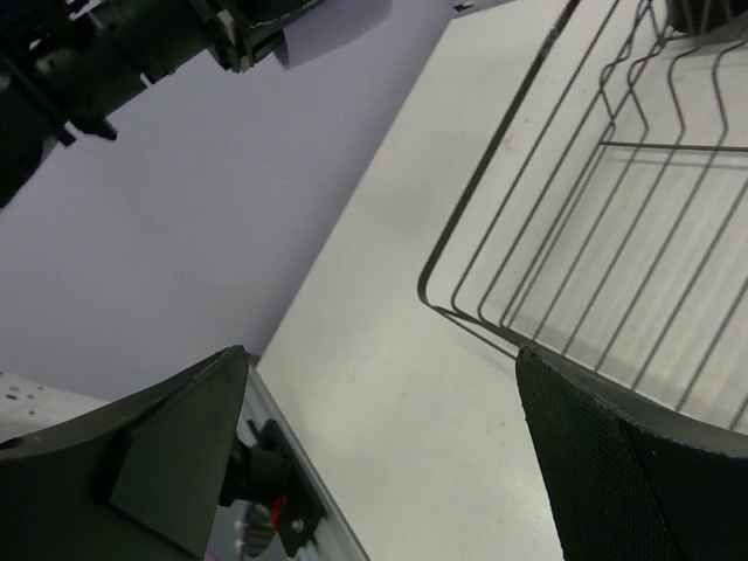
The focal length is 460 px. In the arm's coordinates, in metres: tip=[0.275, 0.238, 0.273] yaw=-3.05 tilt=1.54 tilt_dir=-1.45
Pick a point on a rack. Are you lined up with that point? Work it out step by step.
Rack: pixel (590, 246)
Spot straight below the gripper: (671, 485)
Offset right in the image ≈ 0.005 m, ignoring height (the point only appears left of the landing spot because of the viewpoint)
Offset up in the image ≈ 0.201 m
Image right, in the arm's axes = (cos(yaw), sin(yaw)) = (cos(-3.05), sin(-3.05)) = (-0.996, -0.091)
Image up, in the arm's axes = (-sin(yaw), cos(yaw)) = (0.091, -0.996)
Move = offset right × image right + offset up × image up = 0.005 × (-0.996, -0.091) + 0.201 × (0.091, -0.996) = (0.013, -0.201) m
Target = tip + move = (0.275, 0.238) + (0.013, -0.201) = (0.288, 0.037) m
Length of the move = √(0.013² + (-0.201)²) = 0.201 m
Lined up (within 0.02 m)? 0.201 ≥ 0.02, so no
